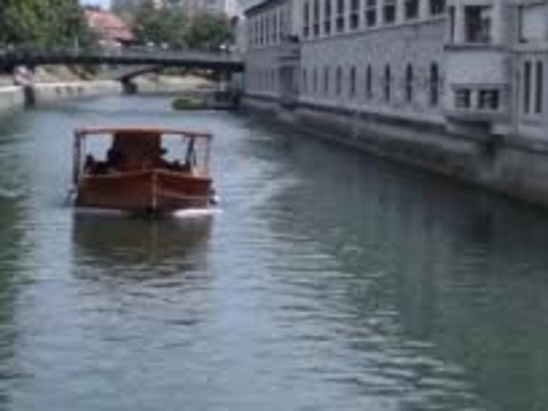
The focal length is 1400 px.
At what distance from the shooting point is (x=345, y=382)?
18.1 metres

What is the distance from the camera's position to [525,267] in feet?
93.9

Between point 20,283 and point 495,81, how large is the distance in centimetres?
2346

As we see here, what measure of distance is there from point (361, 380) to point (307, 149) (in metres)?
50.3

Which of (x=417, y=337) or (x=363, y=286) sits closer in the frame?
(x=417, y=337)

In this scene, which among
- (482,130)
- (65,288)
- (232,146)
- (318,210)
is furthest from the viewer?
(232,146)

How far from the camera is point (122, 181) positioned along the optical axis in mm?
35968

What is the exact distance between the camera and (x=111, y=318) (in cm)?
2258

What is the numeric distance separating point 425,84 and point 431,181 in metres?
8.78

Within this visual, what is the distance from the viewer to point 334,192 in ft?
149

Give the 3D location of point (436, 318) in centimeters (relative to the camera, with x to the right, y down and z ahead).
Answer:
(263, 184, 2275)

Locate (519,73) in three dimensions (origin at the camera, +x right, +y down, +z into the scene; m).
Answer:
(7.87, -4.22, 44.55)

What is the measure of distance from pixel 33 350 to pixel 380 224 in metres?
17.4

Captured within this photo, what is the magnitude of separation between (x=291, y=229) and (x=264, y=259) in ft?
17.9

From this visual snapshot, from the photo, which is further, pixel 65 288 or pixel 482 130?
pixel 482 130

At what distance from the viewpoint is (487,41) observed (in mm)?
47039

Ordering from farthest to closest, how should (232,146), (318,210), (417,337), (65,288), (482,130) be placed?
(232,146), (482,130), (318,210), (65,288), (417,337)

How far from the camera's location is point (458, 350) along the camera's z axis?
2019cm

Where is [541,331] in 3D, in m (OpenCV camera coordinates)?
(4.13, 1.97, 21.56)

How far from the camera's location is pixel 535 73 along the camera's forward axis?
141 ft

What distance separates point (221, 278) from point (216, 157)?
108 feet

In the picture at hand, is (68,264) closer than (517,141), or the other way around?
(68,264)

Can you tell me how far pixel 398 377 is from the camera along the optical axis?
18395mm
